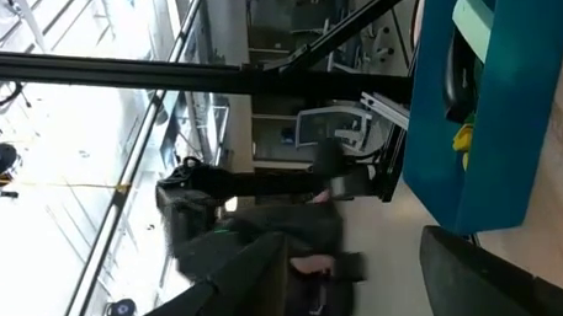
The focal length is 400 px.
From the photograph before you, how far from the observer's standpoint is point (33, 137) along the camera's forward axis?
9.849 feet

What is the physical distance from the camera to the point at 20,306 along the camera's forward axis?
9.541 feet

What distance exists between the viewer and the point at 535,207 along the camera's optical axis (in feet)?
1.103

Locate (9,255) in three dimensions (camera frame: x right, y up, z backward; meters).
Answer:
(-1.877, -0.677, -2.878)

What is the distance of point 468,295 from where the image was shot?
0.075 meters

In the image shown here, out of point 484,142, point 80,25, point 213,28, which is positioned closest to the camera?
point 484,142

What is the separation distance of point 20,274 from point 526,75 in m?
3.449

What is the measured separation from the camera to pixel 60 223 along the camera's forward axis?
328.4 centimetres

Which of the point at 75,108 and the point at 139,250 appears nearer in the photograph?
the point at 75,108

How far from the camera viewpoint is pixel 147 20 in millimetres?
4159

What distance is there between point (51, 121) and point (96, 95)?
526 millimetres

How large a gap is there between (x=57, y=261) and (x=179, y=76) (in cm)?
319.2

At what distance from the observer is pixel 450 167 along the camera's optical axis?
1.631 feet

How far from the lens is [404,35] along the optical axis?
3.379 m

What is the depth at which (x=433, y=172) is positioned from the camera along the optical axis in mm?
502

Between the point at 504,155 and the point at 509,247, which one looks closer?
the point at 504,155

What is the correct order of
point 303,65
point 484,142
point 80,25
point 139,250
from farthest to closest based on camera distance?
point 139,250 > point 80,25 > point 303,65 > point 484,142

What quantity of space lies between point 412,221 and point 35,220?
2.794 meters

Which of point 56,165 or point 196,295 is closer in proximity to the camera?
point 196,295

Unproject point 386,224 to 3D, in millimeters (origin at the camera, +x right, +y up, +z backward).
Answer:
(955, -605, -3545)

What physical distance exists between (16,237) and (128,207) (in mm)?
749

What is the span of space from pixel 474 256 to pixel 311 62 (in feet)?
1.774

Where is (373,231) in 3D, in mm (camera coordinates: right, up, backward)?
(925, -737, -3894)
